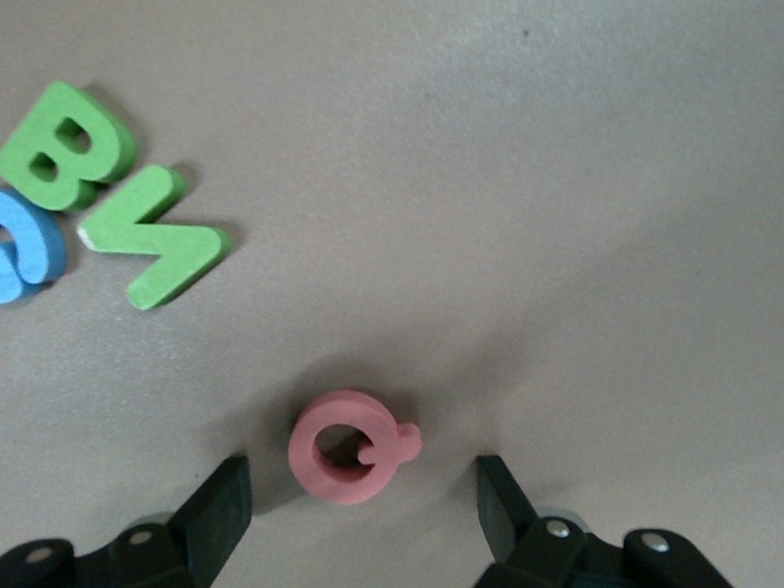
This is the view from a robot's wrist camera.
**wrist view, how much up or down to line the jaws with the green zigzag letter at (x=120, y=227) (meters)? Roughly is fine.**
Up 0.08 meters

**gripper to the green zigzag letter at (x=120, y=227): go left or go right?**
Left

